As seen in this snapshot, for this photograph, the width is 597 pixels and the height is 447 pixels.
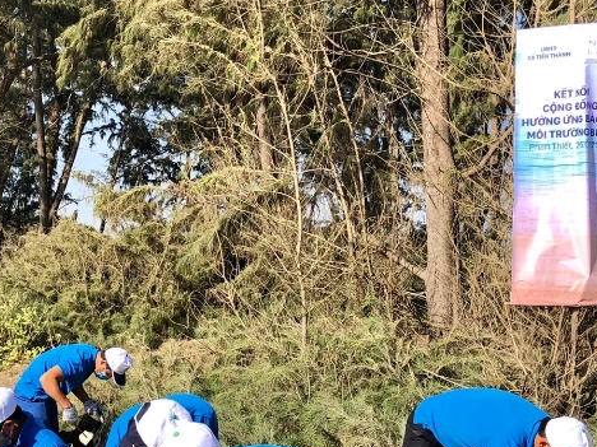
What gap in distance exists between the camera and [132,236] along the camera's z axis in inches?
489

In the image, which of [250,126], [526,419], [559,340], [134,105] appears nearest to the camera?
[526,419]

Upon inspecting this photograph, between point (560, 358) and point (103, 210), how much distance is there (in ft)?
22.3

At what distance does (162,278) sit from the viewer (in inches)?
479

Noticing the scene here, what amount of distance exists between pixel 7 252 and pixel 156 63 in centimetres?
316

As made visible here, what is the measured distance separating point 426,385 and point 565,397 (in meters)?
1.00

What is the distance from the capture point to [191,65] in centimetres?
1213

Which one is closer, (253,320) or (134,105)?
(253,320)

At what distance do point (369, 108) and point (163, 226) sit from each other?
345 centimetres

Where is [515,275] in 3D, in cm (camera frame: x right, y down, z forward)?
(136, 34, 710)

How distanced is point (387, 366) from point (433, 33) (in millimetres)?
2540

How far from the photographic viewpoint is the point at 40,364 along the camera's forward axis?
6028mm

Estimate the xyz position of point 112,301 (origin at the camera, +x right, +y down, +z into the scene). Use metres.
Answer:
(-2.15, 0.90, 12.50)

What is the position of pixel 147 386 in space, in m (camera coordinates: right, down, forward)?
(-1.27, 1.37, 9.06)

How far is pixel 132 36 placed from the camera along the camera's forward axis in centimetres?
1543

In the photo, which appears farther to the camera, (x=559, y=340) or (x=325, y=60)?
(x=325, y=60)

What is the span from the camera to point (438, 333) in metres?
8.47

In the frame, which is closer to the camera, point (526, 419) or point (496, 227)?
point (526, 419)

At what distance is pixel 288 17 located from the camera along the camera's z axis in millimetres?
9364

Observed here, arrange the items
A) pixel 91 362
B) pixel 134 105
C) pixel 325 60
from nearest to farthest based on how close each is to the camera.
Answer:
pixel 91 362
pixel 325 60
pixel 134 105

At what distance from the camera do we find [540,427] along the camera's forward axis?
192 inches

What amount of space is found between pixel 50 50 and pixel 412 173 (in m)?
15.2

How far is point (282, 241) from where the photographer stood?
9.32 metres
